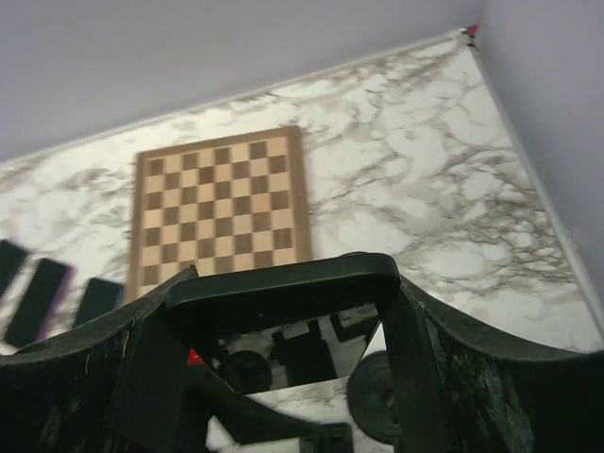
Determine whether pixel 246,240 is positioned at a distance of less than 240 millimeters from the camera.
No.
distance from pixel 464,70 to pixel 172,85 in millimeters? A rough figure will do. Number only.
496
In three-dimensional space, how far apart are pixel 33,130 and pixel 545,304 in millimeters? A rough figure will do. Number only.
869
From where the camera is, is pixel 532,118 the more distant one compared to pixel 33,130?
No.
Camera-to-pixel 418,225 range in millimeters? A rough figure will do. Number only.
544
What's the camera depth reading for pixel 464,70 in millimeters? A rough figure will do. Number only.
614
